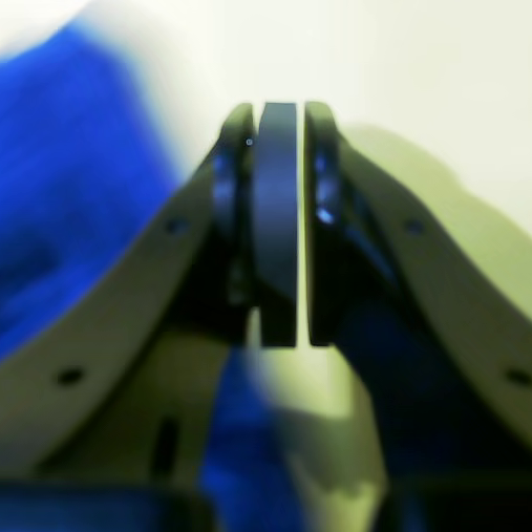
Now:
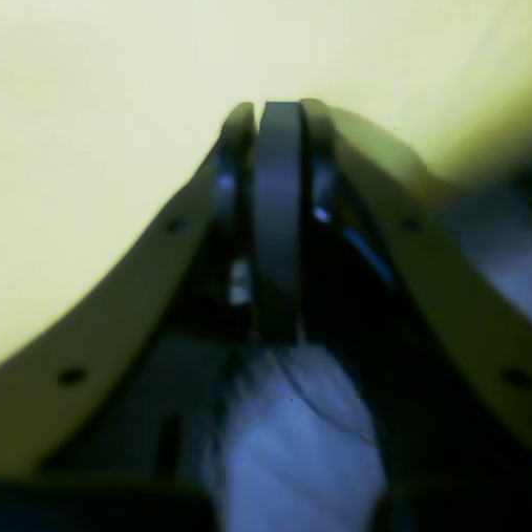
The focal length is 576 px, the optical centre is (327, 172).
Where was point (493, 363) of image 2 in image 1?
on the gripper
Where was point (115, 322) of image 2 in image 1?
on the gripper
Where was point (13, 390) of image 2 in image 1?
on the gripper
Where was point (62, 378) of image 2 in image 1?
on the gripper
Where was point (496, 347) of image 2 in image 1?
on the gripper
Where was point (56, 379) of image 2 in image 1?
on the gripper
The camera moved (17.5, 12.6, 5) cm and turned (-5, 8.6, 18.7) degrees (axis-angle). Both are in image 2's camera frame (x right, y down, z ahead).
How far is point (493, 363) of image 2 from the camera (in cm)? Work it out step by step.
In image 1: it moves with the camera, so can't triangulate
Estimated depth: about 6.1 cm
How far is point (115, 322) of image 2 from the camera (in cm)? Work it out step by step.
In image 1: it moves with the camera, so can't triangulate
Estimated depth: about 6.7 cm
